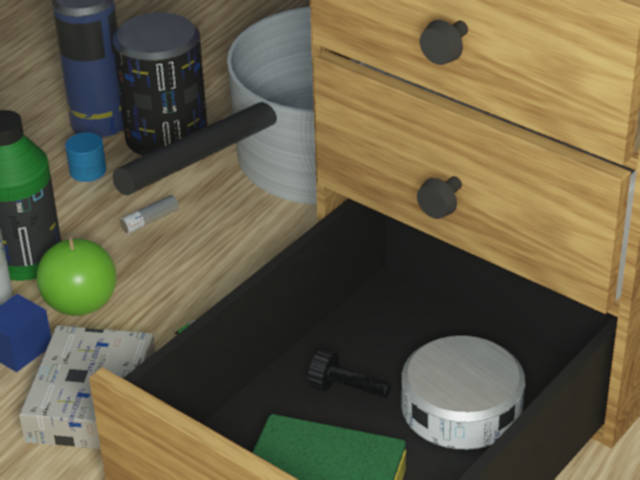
The distance separating the spot at pixel [331, 396] and the can at [462, 391] is roughly 102 mm.
The camera is separated from the block at [22, 332] by 1144 mm.
In the comparison between the spot at pixel [627, 309] and the spot at pixel [4, 158], the closer to the camera is the spot at pixel [627, 309].
The can at [462, 391] sits 1064 mm from the camera.
